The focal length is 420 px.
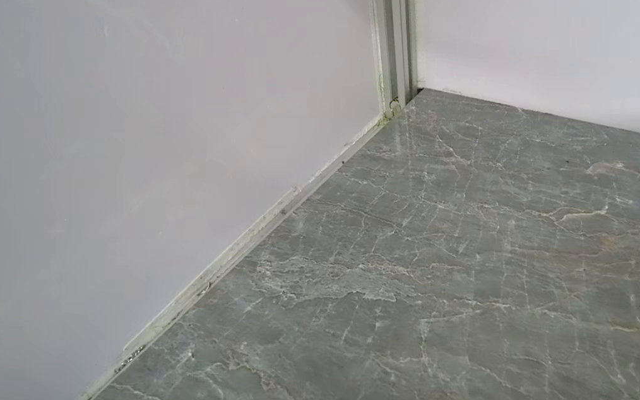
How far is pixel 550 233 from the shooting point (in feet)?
0.884

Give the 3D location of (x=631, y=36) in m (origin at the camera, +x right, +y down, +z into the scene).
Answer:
(0.279, -0.140, 0.334)

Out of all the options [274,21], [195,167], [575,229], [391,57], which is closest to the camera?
[575,229]

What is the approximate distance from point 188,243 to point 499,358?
0.715 ft

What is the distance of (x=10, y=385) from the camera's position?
252 mm

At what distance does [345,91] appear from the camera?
42.6 centimetres

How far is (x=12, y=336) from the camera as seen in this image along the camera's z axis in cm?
25.4

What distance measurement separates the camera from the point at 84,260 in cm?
27.6

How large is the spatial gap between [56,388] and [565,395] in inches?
10.44

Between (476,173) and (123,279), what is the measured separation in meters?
0.256

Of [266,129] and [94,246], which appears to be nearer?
[94,246]

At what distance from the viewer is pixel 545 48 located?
387mm

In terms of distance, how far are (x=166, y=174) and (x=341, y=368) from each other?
164mm

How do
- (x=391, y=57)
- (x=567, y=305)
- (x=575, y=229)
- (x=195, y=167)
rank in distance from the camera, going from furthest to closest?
1. (x=391, y=57)
2. (x=195, y=167)
3. (x=575, y=229)
4. (x=567, y=305)

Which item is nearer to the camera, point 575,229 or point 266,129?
point 575,229

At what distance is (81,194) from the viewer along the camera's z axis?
10.83 inches

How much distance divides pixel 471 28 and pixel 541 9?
74 mm

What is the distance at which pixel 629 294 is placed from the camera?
217 mm

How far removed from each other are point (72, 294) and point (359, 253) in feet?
0.521

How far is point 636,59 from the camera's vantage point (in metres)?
0.339

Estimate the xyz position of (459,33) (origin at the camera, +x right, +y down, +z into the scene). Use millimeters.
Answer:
(149, -165, 438)

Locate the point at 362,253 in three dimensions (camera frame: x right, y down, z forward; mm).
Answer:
(32, 35, 298)

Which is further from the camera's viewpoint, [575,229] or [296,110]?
[296,110]
